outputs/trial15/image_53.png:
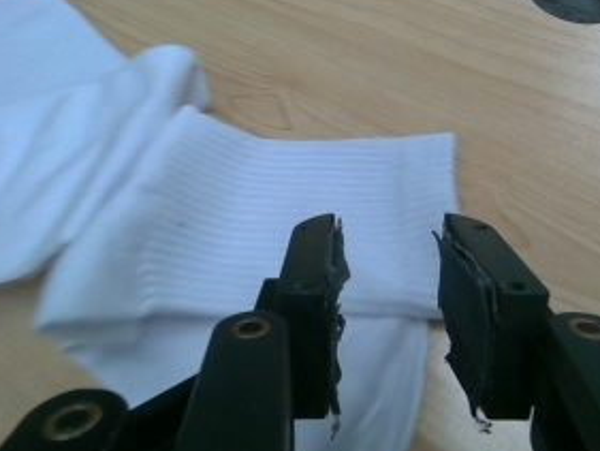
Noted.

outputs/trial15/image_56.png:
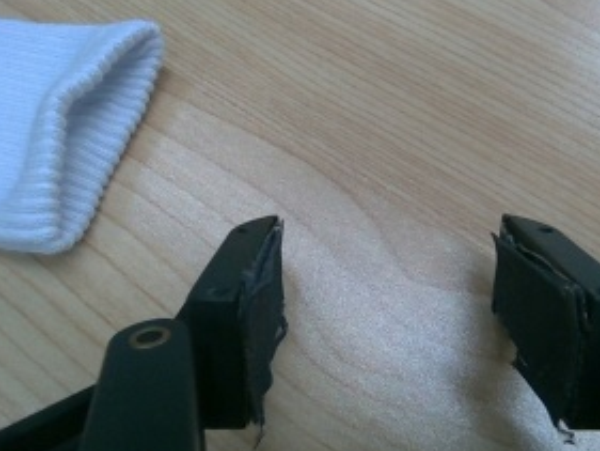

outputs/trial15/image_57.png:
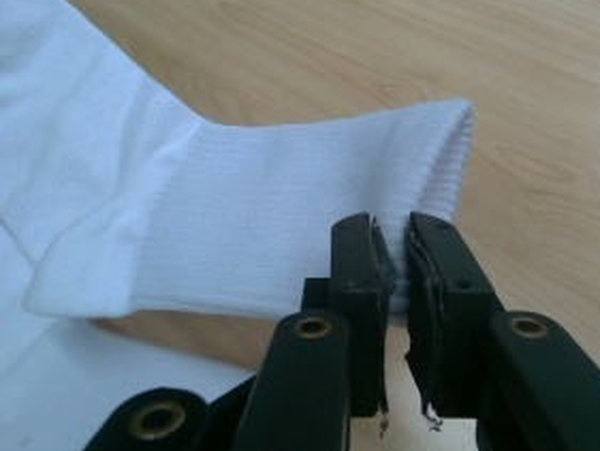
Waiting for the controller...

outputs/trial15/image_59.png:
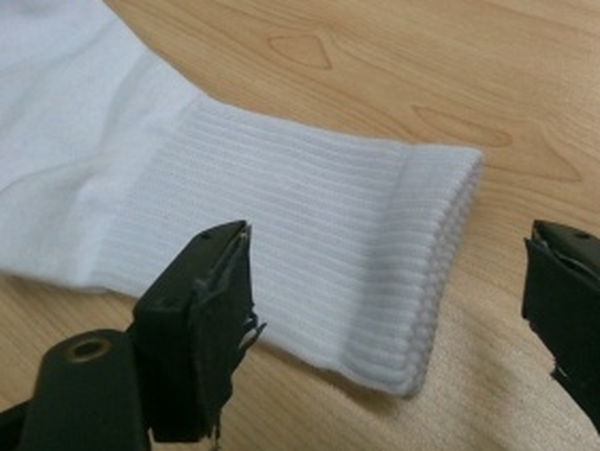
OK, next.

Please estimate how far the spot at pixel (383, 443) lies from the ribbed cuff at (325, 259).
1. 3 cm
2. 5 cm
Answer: 2.
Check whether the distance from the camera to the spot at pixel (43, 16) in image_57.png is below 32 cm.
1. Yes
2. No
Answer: 1.
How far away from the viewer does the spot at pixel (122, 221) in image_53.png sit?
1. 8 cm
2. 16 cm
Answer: 2.
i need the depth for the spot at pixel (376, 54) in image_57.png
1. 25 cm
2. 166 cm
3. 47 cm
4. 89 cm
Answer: 1.
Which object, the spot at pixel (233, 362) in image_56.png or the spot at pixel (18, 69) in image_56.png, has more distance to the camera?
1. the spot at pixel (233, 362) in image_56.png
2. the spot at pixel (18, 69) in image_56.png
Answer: 2.
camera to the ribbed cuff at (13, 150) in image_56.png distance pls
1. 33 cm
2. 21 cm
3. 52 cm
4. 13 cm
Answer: 4.
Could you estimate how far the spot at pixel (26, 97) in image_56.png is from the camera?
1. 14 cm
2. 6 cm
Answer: 1.
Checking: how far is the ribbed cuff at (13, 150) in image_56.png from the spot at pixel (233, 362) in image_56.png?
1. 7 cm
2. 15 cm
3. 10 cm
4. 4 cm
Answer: 3.
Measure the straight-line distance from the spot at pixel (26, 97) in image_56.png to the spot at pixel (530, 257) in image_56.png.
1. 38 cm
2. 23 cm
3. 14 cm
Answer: 3.
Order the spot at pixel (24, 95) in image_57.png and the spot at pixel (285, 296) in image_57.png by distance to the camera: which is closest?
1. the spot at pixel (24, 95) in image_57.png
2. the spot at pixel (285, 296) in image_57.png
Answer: 2.
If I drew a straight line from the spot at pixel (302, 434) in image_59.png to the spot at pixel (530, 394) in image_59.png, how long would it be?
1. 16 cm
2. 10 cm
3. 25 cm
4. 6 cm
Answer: 4.
